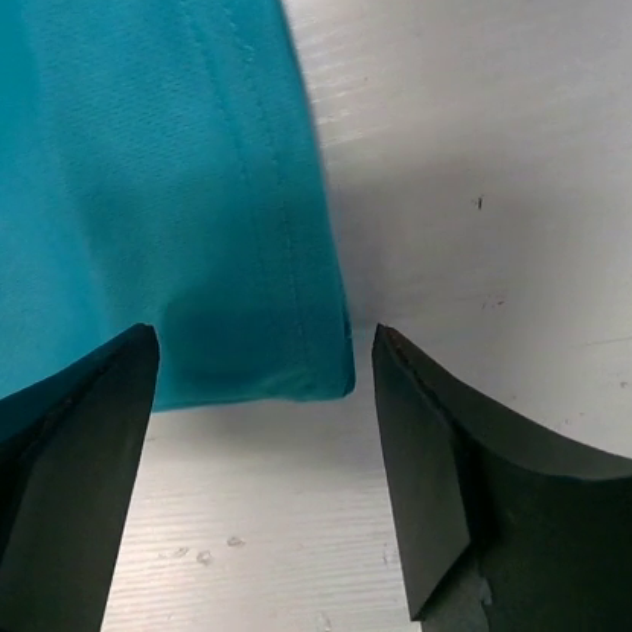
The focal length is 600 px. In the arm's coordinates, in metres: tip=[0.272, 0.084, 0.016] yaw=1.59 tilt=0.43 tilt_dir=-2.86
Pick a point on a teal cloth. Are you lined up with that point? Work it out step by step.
Teal cloth: pixel (61, 151)
Going straight down, the gripper lands at: (268, 329)
Gap right in the picture ~ -0.048 m
Gap up in the picture ~ 0.046 m
Picture right, in the arm's axes = (cos(yaw), sin(yaw)) = (cos(1.59), sin(1.59)) = (-0.019, 1.000)
Picture up, in the arm's axes = (-sin(yaw), cos(yaw)) = (-1.000, -0.019)
Move = gap right * picture right + gap up * picture up = -0.048 * (-0.019, 1.000) + 0.046 * (-1.000, -0.019) = (-0.045, -0.049) m
Goal = tip + move = (0.272, 0.084) + (-0.045, -0.049) = (0.227, 0.035) m
Length of the move = sqrt((-0.045)**2 + (-0.049)**2) = 0.067 m
Lined up (within 0.02 m)? 0.067 >= 0.02, so no
